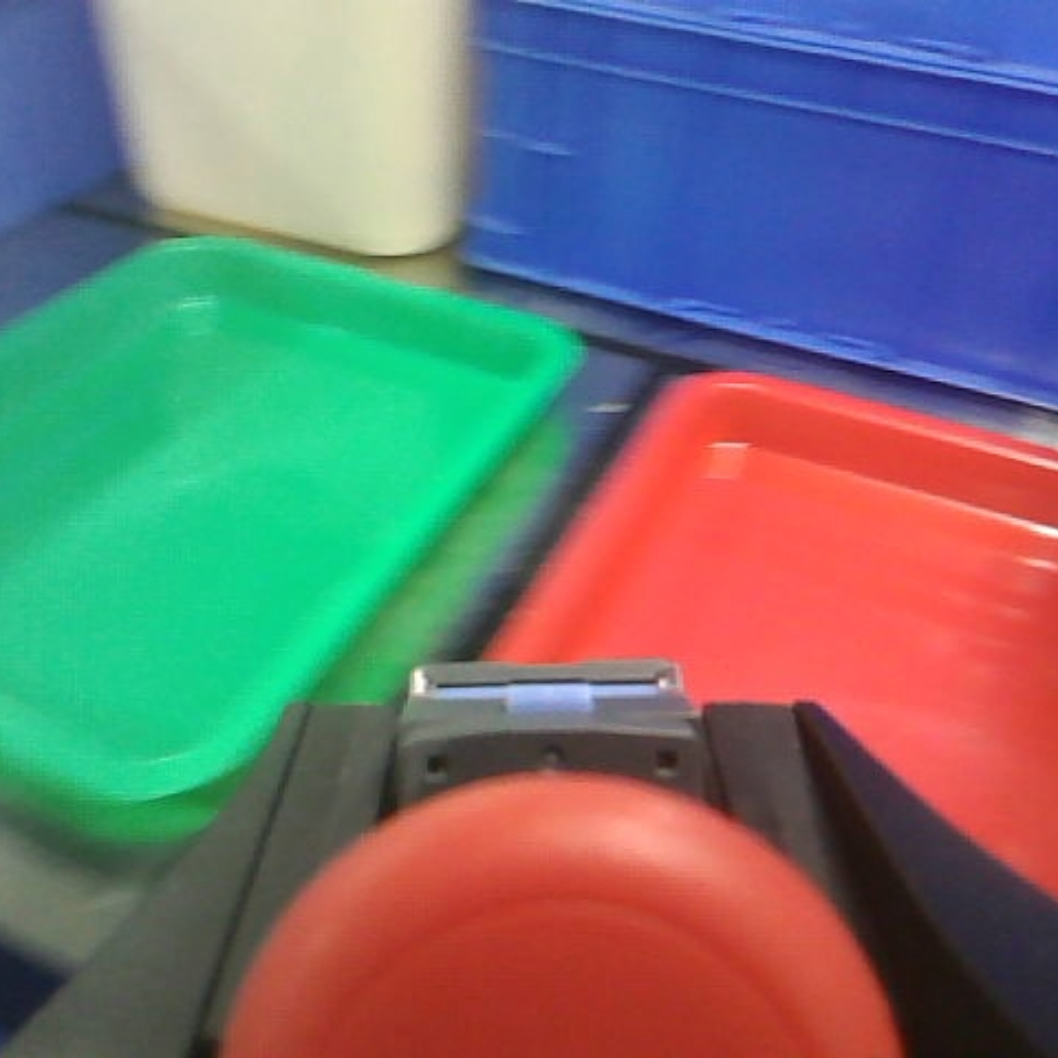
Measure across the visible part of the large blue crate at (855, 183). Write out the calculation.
Physical size ≈ 16.3 cm
Opposite edges: (829, 354), (878, 45)
Size in pixels = √((878 - 829)² + (354 - 45)²) = 313 px
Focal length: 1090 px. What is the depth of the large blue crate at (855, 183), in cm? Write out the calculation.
Distance = focal length · physical size / size in pixels = 1090 · 16.3 / 313 = 56.8 cm
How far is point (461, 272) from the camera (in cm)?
67.2
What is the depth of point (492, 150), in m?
0.628
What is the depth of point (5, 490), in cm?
48.6
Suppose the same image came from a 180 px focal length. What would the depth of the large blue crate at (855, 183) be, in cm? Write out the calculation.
Distance = focal length · physical size / size in pixels = 180 · 16.3 / 313 = 9.4 cm
